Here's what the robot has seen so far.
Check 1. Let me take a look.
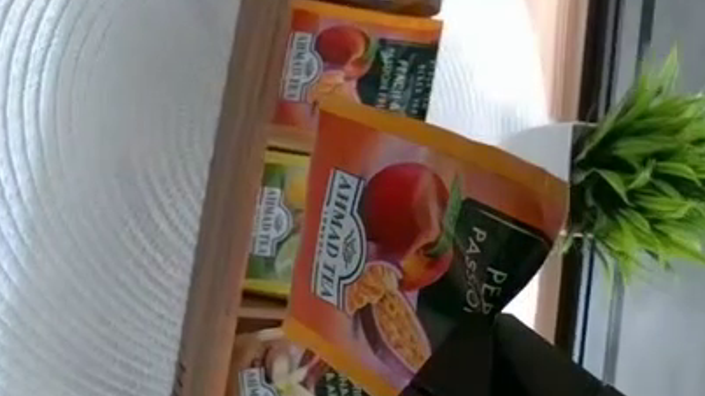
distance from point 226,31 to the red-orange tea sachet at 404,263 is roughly 0.206 meters
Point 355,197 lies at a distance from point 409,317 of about 0.030 meters.
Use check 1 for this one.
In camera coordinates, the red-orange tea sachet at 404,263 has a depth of 0.118 meters.
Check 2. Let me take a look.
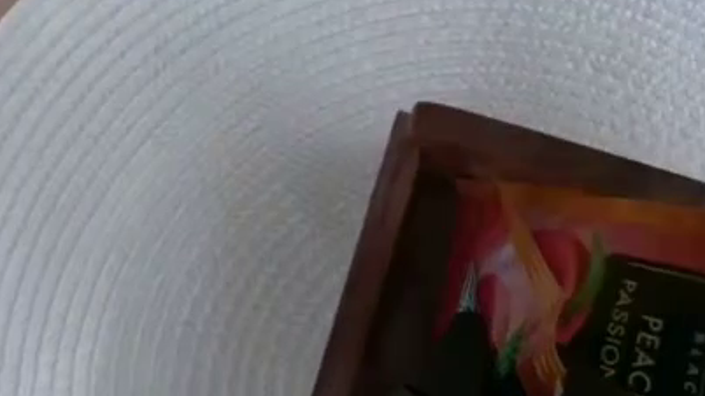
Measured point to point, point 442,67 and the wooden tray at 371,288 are 0.085 meters apart.
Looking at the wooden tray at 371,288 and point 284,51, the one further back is point 284,51.
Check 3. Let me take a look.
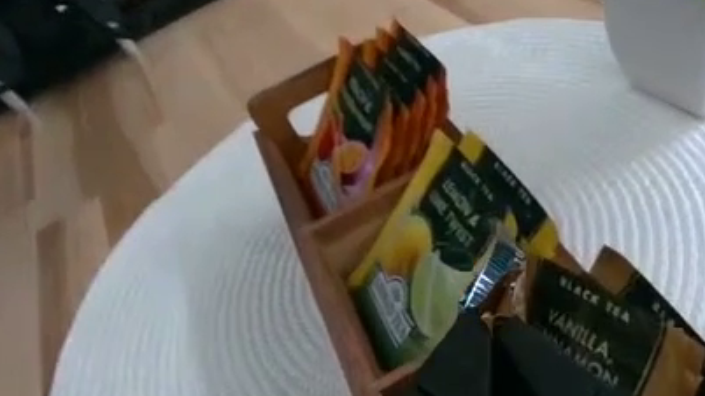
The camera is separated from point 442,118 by 0.221 meters.
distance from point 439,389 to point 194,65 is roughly 0.466 meters
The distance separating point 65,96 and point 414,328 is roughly 0.462 meters.
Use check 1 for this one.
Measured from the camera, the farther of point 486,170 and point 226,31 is point 226,31.
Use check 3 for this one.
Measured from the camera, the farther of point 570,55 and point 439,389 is point 570,55.
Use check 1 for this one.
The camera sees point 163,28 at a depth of 0.275 meters.
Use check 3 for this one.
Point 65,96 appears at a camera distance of 0.541 meters.
